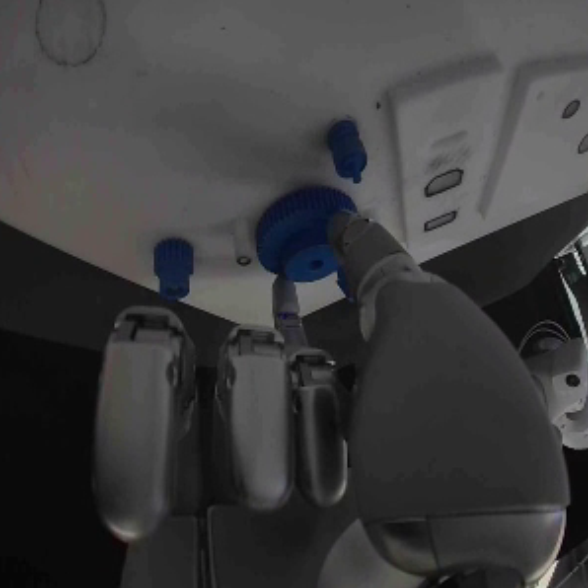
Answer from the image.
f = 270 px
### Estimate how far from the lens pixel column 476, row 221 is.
Pixel column 476, row 221 sits about 182 millimeters away.

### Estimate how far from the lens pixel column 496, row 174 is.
Pixel column 496, row 174 sits about 129 millimeters away.

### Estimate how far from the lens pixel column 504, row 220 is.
Pixel column 504, row 220 sits about 187 millimeters away.

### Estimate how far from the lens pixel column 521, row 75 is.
Pixel column 521, row 75 sits about 76 millimeters away.

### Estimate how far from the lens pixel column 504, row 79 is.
Pixel column 504, row 79 sits about 76 millimeters away.

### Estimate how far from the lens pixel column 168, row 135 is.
Pixel column 168, row 135 sits about 88 millimeters away.

